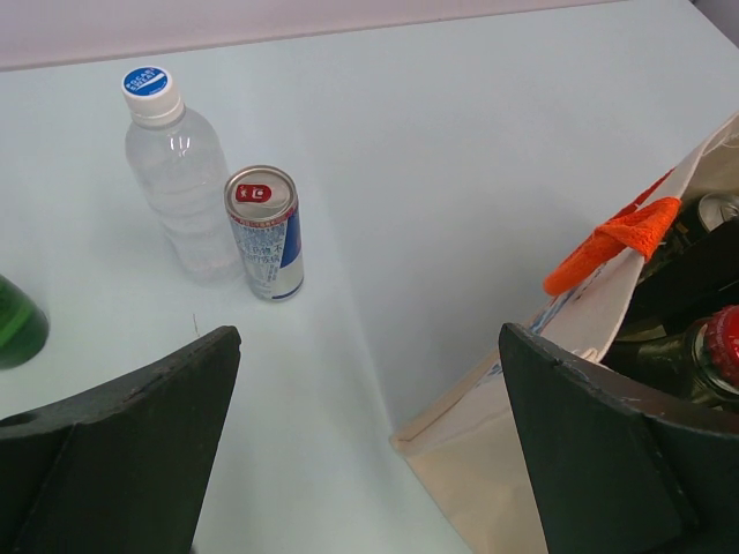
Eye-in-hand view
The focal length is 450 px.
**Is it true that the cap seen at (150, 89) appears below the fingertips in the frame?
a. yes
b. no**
b

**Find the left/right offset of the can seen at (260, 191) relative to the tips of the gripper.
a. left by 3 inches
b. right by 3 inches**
a

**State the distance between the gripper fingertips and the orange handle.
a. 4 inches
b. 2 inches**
a

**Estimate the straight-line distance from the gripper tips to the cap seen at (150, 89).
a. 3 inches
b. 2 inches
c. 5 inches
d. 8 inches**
d

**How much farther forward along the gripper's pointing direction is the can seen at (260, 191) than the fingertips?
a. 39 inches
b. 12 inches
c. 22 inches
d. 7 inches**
d

